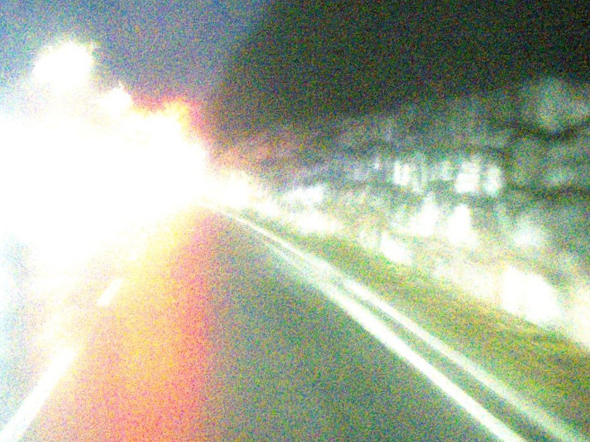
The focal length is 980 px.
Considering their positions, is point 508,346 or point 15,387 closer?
point 15,387

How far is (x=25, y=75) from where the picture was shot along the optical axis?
54.4 m

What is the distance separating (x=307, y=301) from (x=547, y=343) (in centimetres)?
404

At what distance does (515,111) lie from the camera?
1115cm

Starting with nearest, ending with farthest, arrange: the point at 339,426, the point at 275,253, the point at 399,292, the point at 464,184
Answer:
1. the point at 339,426
2. the point at 399,292
3. the point at 464,184
4. the point at 275,253

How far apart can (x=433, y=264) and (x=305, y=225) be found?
13.3 m

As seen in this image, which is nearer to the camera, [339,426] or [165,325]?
[339,426]

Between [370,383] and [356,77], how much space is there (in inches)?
1099

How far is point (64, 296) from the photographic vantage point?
40.0 feet

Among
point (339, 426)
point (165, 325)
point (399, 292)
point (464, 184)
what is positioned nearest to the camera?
point (339, 426)

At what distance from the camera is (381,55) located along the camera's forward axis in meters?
31.0

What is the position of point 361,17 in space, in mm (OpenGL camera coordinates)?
(2481, 7253, -36869)

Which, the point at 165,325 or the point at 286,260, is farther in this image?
the point at 286,260

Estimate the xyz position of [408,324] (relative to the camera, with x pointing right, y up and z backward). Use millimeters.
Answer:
(1139, -998, -10131)

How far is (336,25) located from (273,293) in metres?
25.2

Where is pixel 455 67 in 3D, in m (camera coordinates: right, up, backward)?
(3.97, 3.62, -24.51)

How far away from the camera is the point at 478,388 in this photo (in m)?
7.31

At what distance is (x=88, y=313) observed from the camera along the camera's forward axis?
10.8 metres

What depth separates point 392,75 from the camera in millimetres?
30045

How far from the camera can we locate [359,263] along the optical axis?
15601 millimetres

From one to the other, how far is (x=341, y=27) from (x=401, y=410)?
31018 millimetres

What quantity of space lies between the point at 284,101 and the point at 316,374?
5277 centimetres

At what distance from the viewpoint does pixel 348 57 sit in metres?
35.6
